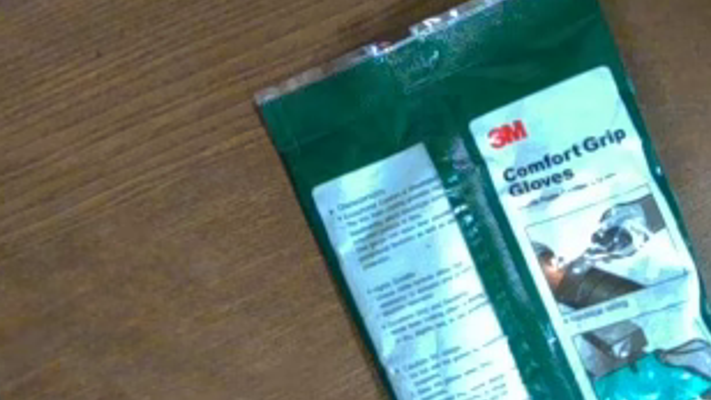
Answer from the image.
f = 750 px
1. Given 10 cm, is pixel (375, 329) nearer the camera than that? Answer yes or no.
no
2. Next, the distance between pixel (506, 292) and pixel (188, 378). Tell me briefly.
That's roughly 13.5 cm.
3. Please report the distance between the lens and pixel (506, 292). Tell me briefly.
Pixel (506, 292) sits about 30.4 cm away.
4. What depth does the camera see pixel (647, 132) at? Tell me briefly.
Around 29.4 cm.
5. Along the viewing direction, how far away is pixel (557, 352)? Tell me briefly.
About 30.4 cm.
6. depth of pixel (585, 391)
Tell me briefly.
Approximately 30.4 cm.
